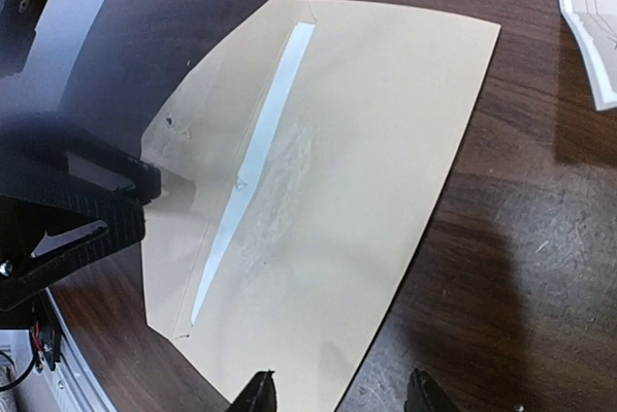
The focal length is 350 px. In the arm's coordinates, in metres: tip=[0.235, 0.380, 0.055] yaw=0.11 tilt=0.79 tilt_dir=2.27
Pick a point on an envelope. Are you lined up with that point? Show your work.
Envelope: pixel (303, 148)
Going straight down, the gripper lands at: (393, 360)
Error right in the image ≈ -0.039 m
Error up in the image ≈ 0.094 m
Image right, in the arm's axes = (cos(yaw), sin(yaw)) = (cos(0.11), sin(0.11)) = (0.994, 0.110)
Image up, in the arm's axes = (-sin(yaw), cos(yaw)) = (-0.110, 0.994)
Move = error right · image right + error up · image up = -0.039 · (0.994, 0.110) + 0.094 · (-0.110, 0.994) = (-0.049, 0.089) m
Goal = tip + move = (0.235, 0.380) + (-0.049, 0.089) = (0.186, 0.469) m
Length of the move = √((-0.049)² + 0.089²) = 0.102 m
Lined up (within 0.02 m)? 0.102 ≥ 0.02, so no
